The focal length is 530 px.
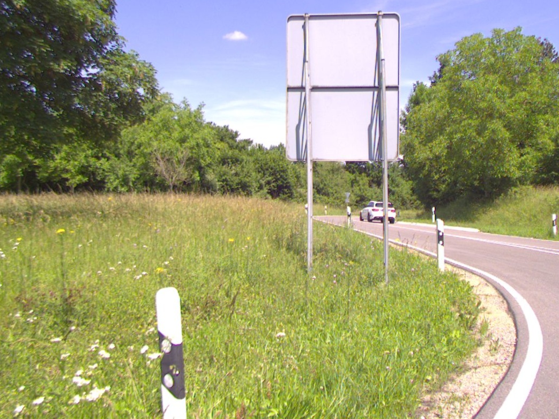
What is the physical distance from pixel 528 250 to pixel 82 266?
38.9 feet

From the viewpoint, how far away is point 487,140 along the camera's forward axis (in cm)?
3124

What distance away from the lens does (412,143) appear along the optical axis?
43.8 metres

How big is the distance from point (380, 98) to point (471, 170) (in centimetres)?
2940

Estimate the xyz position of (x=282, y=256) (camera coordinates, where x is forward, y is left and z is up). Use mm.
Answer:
(9193, -57, -776)

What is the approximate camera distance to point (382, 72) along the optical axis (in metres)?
8.80

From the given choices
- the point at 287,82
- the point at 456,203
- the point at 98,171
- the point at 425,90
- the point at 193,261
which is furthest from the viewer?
the point at 425,90

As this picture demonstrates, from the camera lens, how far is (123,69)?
14.6 meters

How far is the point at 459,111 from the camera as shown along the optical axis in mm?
34490

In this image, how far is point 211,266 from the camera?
809 cm

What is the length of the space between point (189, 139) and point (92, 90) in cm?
2615

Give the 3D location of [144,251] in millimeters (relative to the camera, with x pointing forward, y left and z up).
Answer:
(8212, 2031, -610)

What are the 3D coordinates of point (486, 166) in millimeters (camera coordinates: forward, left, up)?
(34788, -13810, 2748)

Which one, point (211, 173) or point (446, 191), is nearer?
point (446, 191)

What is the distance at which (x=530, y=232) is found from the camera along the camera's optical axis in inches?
909

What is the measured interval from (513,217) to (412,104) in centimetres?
2305

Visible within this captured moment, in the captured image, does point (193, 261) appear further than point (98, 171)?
No

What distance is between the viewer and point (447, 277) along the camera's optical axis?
877cm

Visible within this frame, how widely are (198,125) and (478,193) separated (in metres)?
25.0

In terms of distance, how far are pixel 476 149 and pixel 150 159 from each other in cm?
2480

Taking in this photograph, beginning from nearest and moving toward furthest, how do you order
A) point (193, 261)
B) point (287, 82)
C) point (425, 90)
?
point (193, 261)
point (287, 82)
point (425, 90)

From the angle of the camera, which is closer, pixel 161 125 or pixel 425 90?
pixel 161 125

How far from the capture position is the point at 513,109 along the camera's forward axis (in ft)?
103
